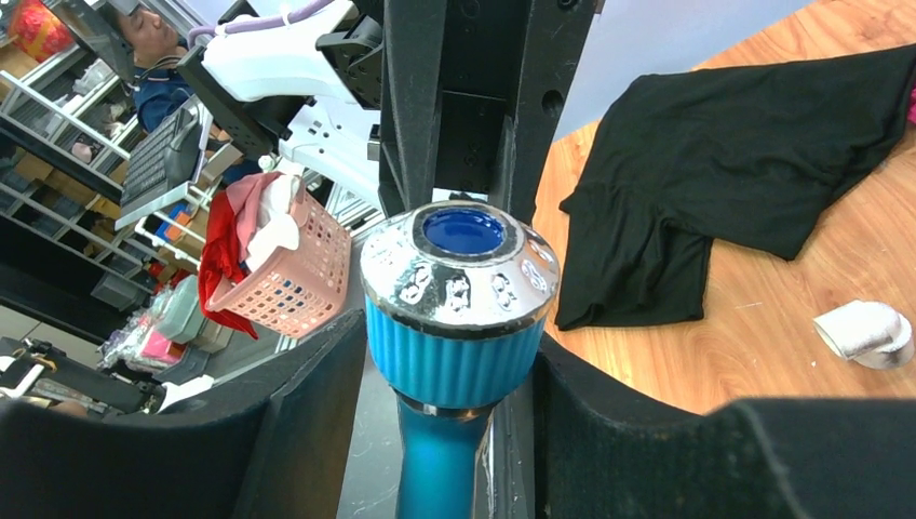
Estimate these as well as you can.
| the short white fitting offset from fingertips along pointing direction | 8.1 centimeters |
| measured fingertip distance to the ribbed blue knob | 6.8 centimeters |
| required lateral move for the short white fitting | Right |
